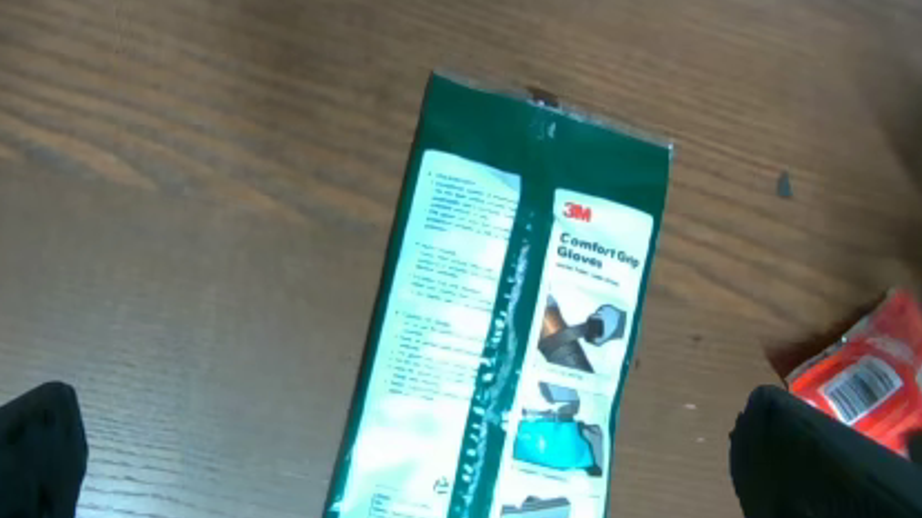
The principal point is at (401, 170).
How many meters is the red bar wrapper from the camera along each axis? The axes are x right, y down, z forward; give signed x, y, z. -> (0.251, 0.112, 0.377)
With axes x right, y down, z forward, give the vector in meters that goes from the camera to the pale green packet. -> (0.047, 0.090, 0.352)
